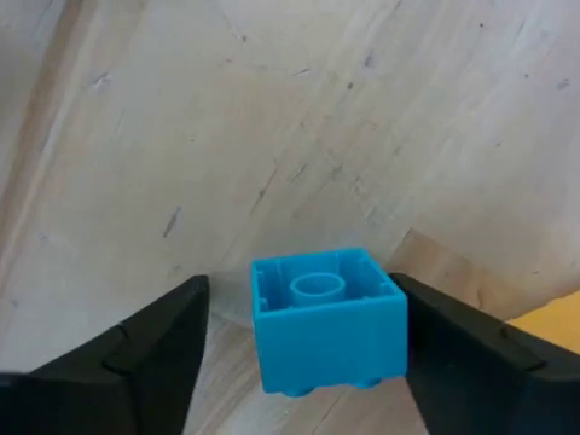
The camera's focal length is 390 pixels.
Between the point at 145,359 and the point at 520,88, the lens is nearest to the point at 145,359.
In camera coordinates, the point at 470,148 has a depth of 10.8 centimetres.
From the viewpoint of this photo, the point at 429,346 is 8.5 centimetres away.
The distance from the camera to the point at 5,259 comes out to 10.0 centimetres.
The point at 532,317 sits 11.1 centimetres from the camera.
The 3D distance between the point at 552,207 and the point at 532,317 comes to 3.2 centimetres.
